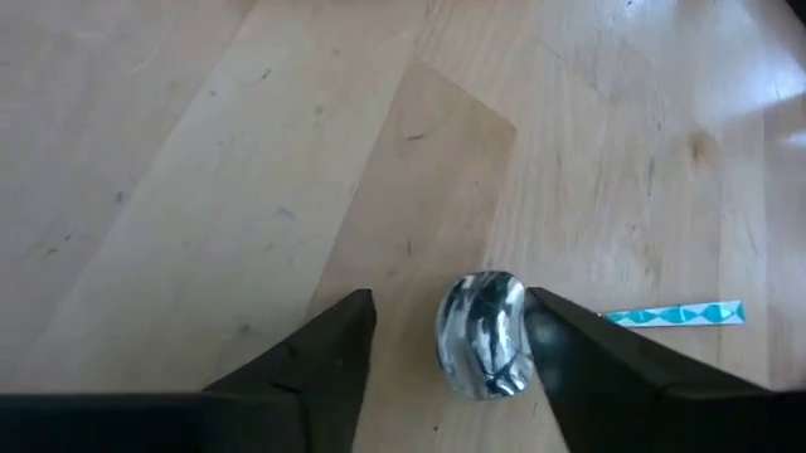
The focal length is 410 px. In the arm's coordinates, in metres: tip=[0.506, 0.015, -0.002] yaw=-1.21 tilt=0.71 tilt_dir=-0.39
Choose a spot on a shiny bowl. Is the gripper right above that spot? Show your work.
Shiny bowl: pixel (480, 332)
Going straight down, the gripper lands at: (444, 302)
Gap right in the image ≈ -0.008 m, after correcting for the viewing angle (in raw pixels, the point is right of the landing spot)
Gap up in the image ≈ -0.005 m
Image right, in the arm's axes = (cos(yaw), sin(yaw)) = (cos(-1.21), sin(-1.21)) = (0.353, -0.936)
Image up, in the arm's axes = (-sin(yaw), cos(yaw)) = (0.936, 0.353)
Move = gap right × image right + gap up × image up = -0.008 × (0.353, -0.936) + (-0.005) × (0.936, 0.353) = (-0.008, 0.006) m
New position = tip + move = (0.506, 0.015) + (-0.008, 0.006) = (0.498, 0.021) m
Length of the move = √((-0.008)² + 0.006²) = 0.010 m
Lined up (within 0.02 m)? 0.010 < 0.02, so yes
